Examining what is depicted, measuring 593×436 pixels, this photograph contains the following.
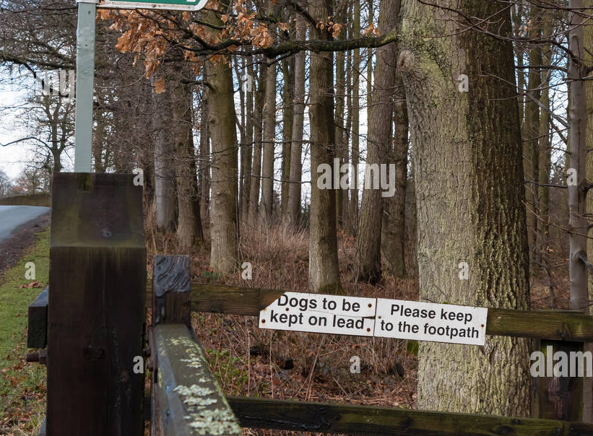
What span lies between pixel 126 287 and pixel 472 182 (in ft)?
9.84

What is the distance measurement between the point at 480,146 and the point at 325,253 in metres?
7.25

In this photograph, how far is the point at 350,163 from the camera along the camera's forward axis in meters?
21.0

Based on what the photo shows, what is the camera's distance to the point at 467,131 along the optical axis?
491cm

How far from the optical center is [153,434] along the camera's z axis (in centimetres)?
284

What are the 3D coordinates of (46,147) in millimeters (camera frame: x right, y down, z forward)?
(-11335, -3213, 35327)

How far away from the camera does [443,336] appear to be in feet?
13.2

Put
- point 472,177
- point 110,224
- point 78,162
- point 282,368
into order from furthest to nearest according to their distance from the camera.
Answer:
point 282,368
point 472,177
point 78,162
point 110,224

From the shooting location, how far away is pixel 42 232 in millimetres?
22257

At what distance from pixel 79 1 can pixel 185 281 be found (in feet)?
5.57

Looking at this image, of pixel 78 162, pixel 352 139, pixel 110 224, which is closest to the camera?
pixel 110 224

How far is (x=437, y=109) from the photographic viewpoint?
5.01 m

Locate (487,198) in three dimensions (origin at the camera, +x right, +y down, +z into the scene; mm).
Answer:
(1264, -131, 4899)

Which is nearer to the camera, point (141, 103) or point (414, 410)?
point (414, 410)

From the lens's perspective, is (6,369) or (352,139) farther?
(352,139)

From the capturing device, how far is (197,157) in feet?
46.8

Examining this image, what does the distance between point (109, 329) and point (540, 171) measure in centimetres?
1828

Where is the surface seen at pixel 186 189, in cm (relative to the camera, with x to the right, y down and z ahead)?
(-231, -60, 1616)

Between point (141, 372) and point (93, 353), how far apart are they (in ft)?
0.54

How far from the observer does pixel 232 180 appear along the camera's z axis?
13.4m

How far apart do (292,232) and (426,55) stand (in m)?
11.8

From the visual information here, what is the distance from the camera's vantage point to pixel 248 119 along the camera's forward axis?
19749mm

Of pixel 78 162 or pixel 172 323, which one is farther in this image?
pixel 78 162
